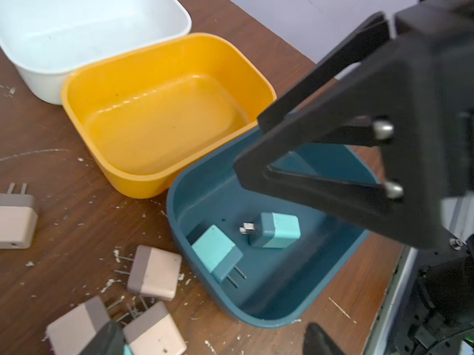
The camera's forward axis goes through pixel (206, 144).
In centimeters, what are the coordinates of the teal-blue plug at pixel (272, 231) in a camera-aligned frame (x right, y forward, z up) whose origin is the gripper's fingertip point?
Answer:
(6.7, 19.4, -1.0)
